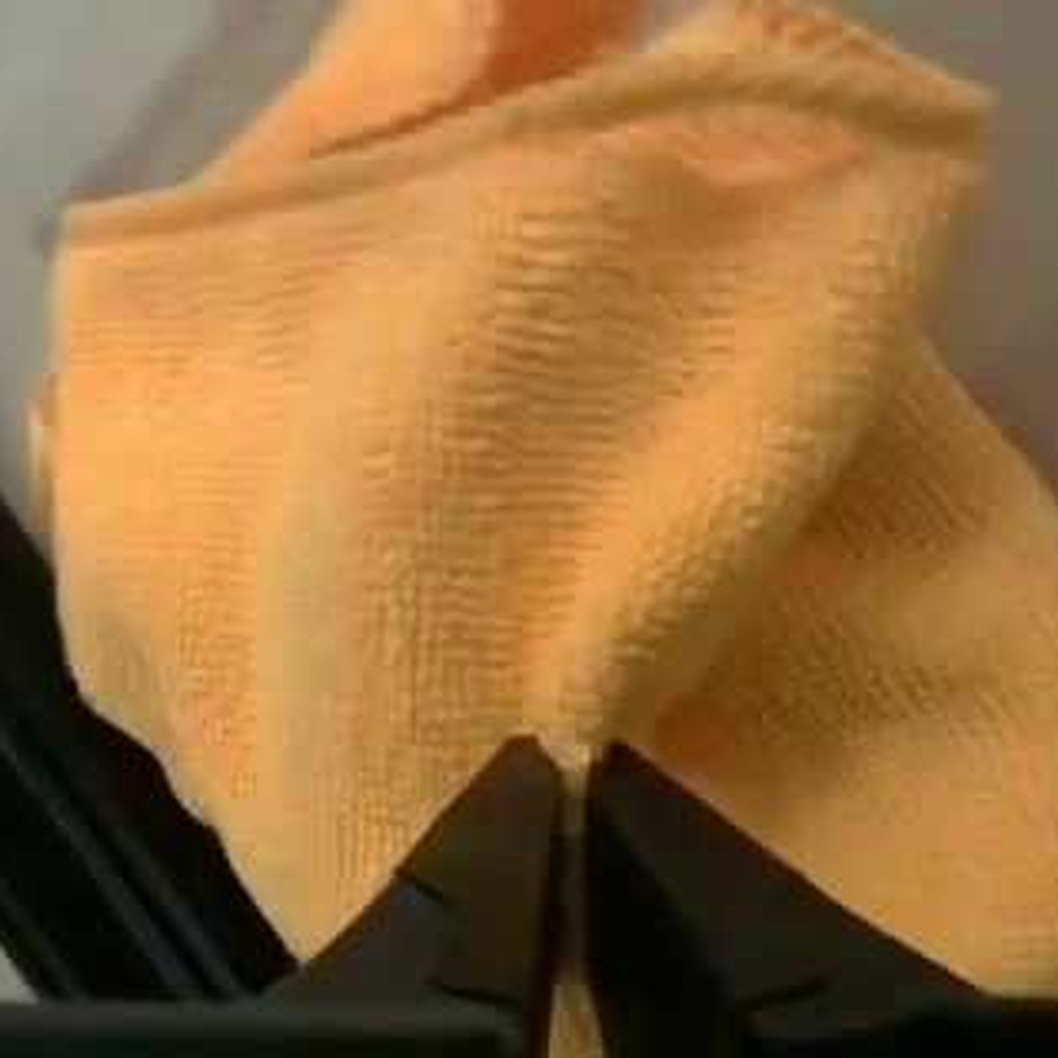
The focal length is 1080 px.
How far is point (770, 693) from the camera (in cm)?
12.3
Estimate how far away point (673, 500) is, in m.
0.108
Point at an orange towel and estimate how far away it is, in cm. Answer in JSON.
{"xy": [524, 460], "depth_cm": 11.4}
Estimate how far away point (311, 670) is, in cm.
12.7
